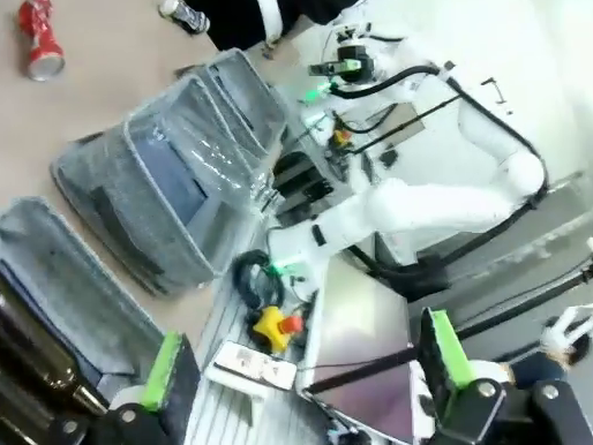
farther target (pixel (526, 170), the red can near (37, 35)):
Pixel (526, 170)
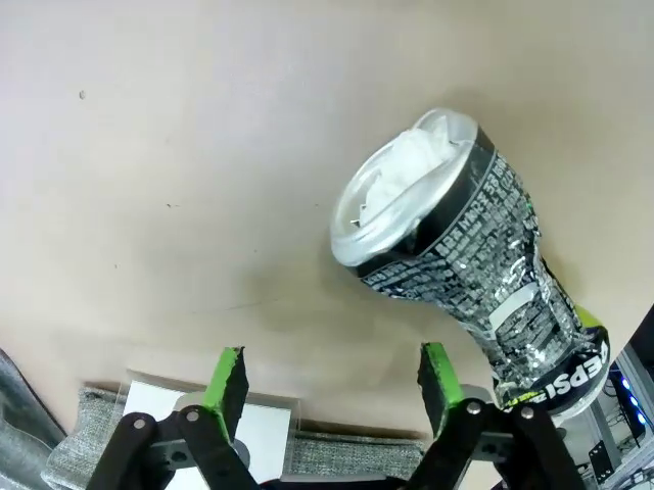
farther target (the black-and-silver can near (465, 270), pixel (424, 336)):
Pixel (424, 336)
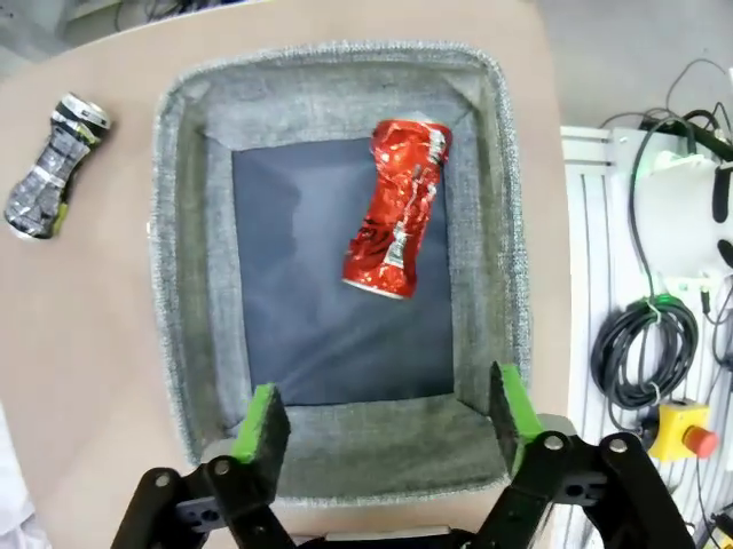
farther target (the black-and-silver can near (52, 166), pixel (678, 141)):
Pixel (678, 141)
